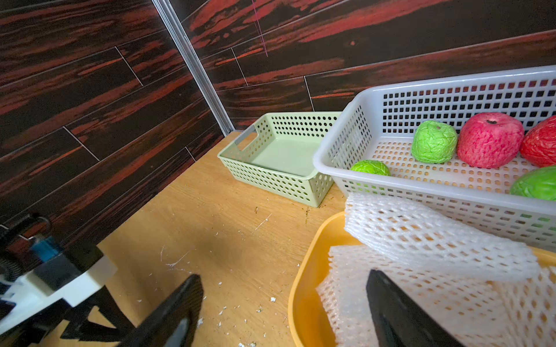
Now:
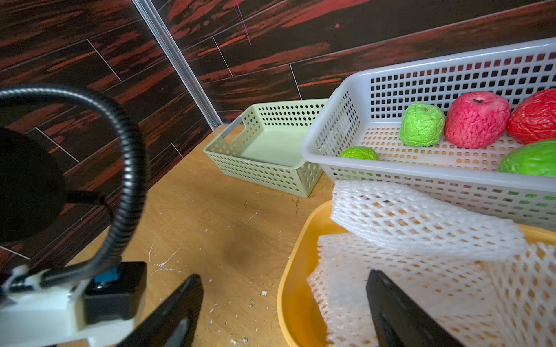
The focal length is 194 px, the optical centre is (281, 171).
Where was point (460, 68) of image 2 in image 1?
[474, 88]
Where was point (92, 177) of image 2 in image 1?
[110, 175]
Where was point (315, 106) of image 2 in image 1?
[328, 118]
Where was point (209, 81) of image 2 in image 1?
[224, 89]
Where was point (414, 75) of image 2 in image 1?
[427, 93]
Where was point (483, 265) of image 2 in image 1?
[494, 286]
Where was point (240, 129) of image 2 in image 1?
[253, 137]
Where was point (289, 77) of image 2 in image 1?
[302, 89]
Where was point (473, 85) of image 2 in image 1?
[487, 105]
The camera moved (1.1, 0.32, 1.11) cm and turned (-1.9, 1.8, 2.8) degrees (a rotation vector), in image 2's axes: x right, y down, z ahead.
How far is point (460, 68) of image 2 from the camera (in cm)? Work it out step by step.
Same point in image 1: (474, 88)
Lens distortion: small, but non-square pixels can throw off triangulation
Estimated depth ≈ 32.2 cm
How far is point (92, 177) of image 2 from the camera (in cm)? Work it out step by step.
Same point in image 1: (110, 175)
Lens distortion: small
Corrected for the turn = (110, 175) rotated by (1.9, -1.8, -2.8) degrees = (99, 177)
Shift in x = 99 − 92 = 7 px, too small to triangulate
Estimated depth ≈ 58.6 cm
